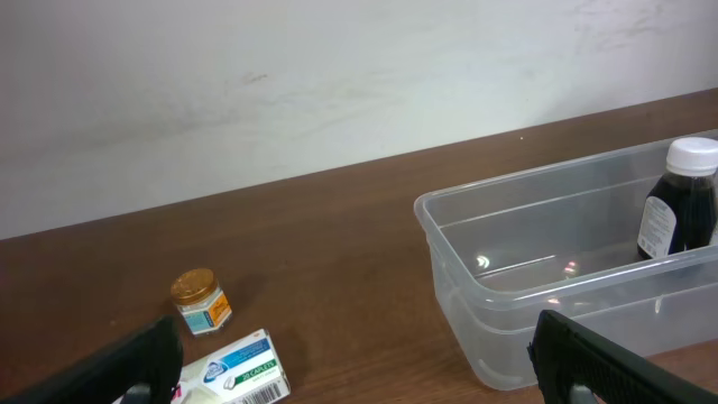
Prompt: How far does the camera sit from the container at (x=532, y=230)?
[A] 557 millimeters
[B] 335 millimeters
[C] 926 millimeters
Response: B

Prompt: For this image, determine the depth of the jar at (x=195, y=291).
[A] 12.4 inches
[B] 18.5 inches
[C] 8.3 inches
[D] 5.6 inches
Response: A

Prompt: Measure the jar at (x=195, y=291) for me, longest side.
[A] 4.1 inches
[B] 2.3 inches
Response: B

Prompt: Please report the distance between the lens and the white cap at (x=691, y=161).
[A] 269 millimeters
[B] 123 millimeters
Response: A

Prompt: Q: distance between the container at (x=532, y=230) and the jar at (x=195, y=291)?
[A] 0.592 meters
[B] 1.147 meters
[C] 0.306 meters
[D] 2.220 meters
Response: C

